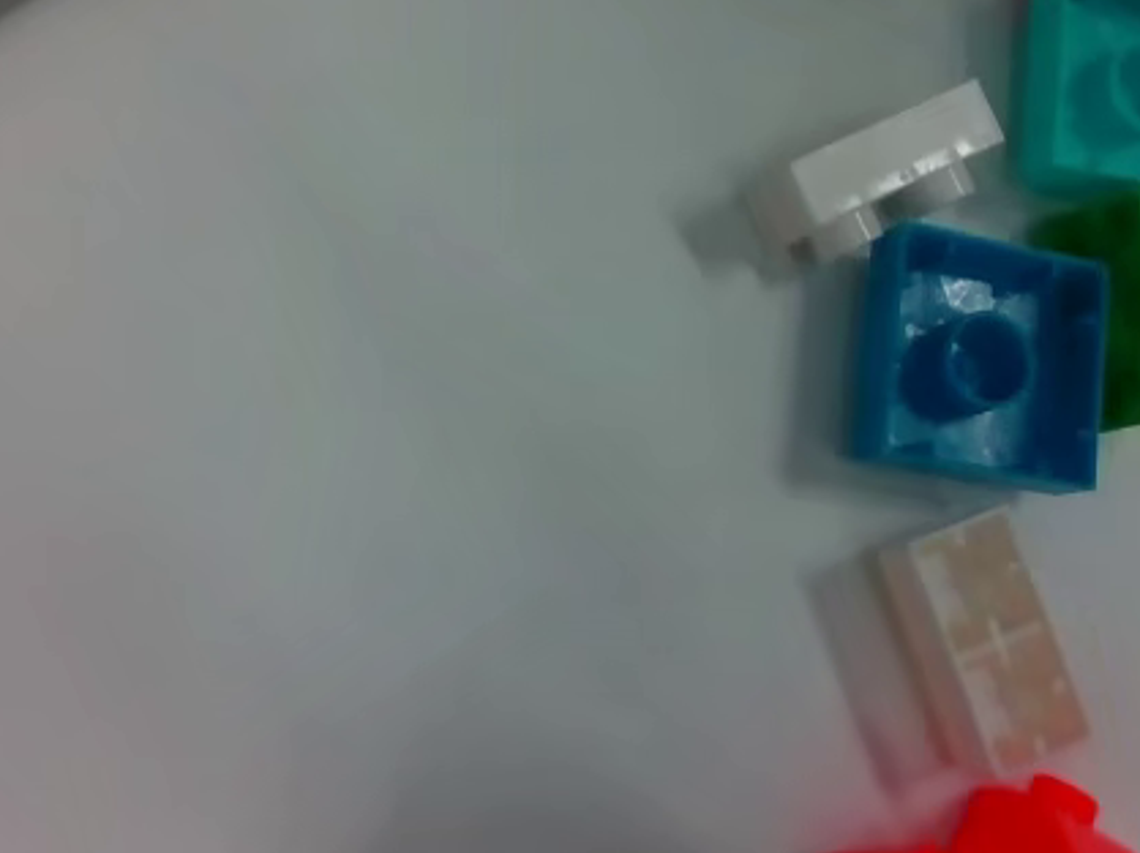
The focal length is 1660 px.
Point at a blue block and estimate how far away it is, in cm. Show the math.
Position in the image: (980, 366)
Opposite edges: (861, 346), (1100, 368)
Size in pixels = sqrt((1100 - 861)**2 + (368 - 346)**2) = 240 px
Real size ~ 3.3 cm
Distance = focal length * real size / size in pixels = 1660 * 3.3 / 240 = 22.8 cm
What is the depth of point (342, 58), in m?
0.21
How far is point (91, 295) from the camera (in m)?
0.20
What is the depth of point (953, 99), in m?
0.22
